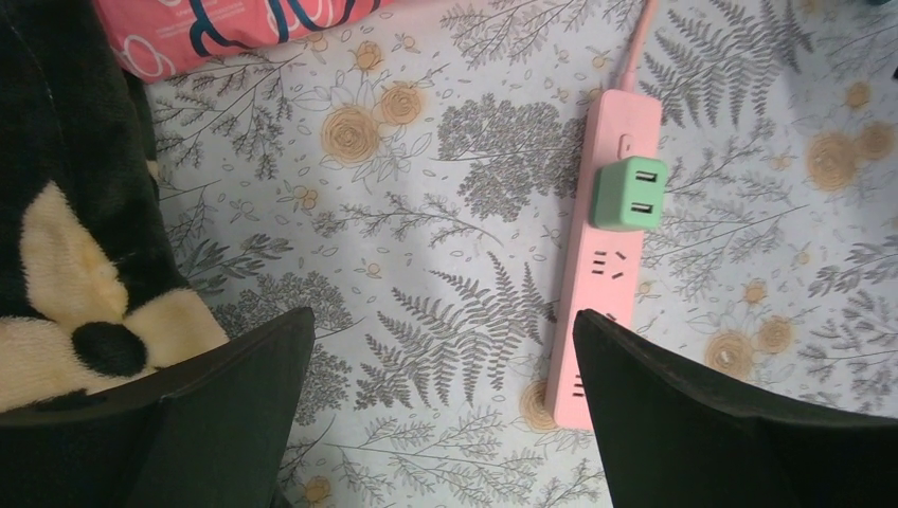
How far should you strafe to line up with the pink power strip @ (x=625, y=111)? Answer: 118 mm to the right.
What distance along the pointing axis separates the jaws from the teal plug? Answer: 117 mm.
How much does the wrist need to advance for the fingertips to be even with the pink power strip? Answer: 188 mm.
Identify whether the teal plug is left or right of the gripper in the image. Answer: Right.
